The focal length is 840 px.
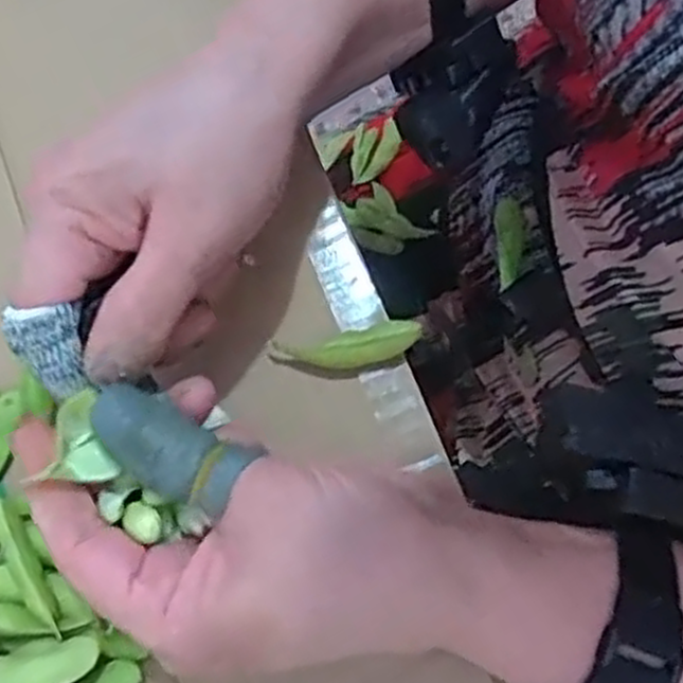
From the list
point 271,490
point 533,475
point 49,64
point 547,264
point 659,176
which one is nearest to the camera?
point 271,490

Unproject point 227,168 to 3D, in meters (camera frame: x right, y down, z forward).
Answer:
(-0.033, -0.050, 0.242)

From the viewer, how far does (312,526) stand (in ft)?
0.737

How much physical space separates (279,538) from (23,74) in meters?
0.236

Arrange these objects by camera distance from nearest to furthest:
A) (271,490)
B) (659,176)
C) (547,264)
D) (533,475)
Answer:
(271,490)
(659,176)
(547,264)
(533,475)

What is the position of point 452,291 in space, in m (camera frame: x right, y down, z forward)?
(0.072, -0.032, 0.544)

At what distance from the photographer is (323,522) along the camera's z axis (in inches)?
8.88

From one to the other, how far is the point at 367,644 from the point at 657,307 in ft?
0.542

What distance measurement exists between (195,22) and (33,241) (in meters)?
0.151

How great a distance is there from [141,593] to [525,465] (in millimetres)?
329

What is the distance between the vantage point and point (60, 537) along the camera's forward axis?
0.783 feet

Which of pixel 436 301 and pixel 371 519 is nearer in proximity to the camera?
pixel 371 519

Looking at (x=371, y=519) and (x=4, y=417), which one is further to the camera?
(x=4, y=417)

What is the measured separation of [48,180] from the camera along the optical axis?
245mm

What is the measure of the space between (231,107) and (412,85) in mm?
110

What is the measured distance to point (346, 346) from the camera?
29.8 cm

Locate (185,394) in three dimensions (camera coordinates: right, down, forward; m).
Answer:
(-0.047, 0.016, 0.255)

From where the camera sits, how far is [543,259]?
0.424m

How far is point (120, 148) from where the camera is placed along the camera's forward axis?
240 millimetres

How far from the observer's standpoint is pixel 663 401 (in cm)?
33.9

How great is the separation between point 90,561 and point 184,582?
0.028m

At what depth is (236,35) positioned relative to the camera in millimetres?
259
